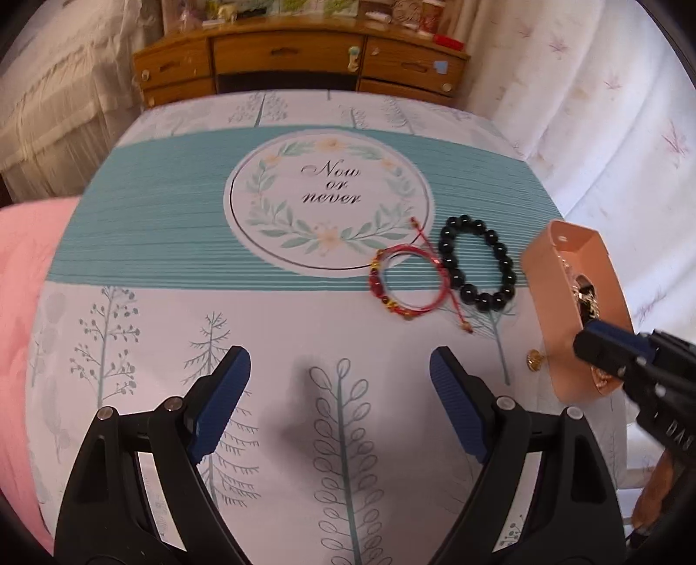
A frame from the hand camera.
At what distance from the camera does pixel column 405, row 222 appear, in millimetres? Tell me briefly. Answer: 233 mm.
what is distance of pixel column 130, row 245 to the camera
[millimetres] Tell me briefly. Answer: Approximately 191 mm.
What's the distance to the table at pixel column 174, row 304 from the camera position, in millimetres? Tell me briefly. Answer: Depth: 171 mm.
